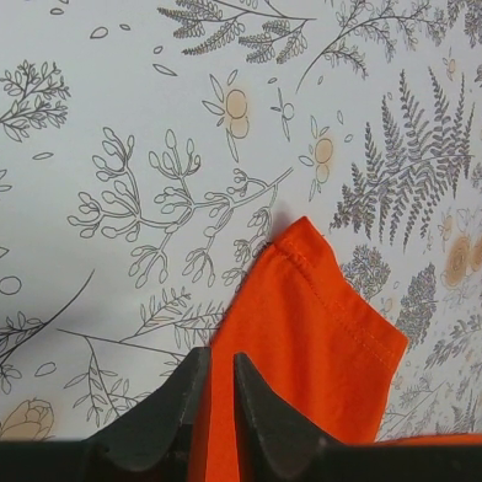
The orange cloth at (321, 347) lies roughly 4.3 in from the fingertips.
